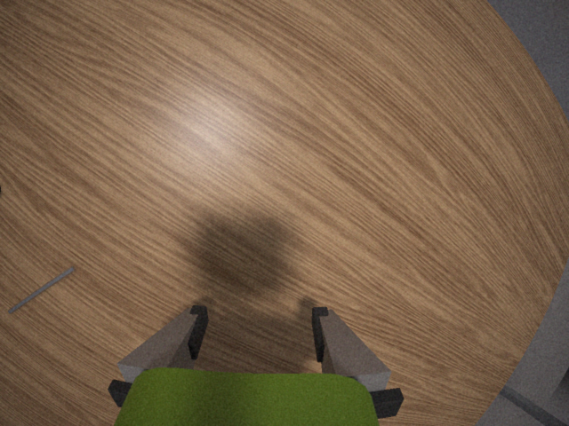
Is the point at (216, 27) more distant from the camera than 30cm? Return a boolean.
False
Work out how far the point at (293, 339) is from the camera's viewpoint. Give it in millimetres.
It's about 168mm away.
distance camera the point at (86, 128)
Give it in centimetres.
That's 13.2cm.
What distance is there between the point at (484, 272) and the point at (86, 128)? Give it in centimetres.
Best guess: 29.8cm.
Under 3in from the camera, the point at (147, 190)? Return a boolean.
False
